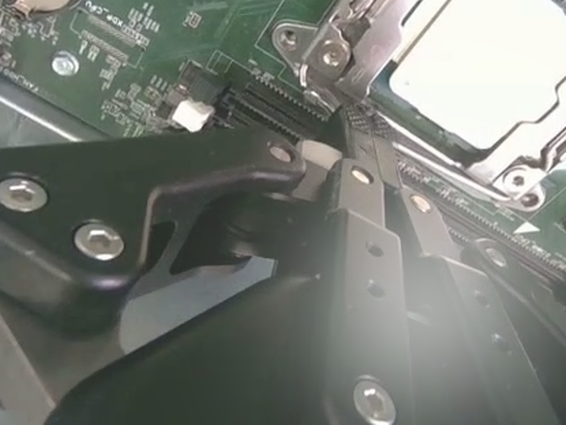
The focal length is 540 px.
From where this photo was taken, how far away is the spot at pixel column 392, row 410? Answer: 6.5 centimeters
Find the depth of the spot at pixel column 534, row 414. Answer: 7.2 centimeters
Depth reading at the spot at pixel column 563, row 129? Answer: 15.2 centimeters
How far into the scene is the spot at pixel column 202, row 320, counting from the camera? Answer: 7.5 centimeters
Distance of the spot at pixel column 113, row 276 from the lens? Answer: 6.9 centimeters
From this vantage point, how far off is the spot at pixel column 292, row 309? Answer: 8.2 centimeters
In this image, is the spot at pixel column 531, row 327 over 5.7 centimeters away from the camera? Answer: yes
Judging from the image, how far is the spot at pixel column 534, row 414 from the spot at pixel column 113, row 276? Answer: 5.7 centimeters
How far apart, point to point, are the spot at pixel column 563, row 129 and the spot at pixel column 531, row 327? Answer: 7.7 centimeters
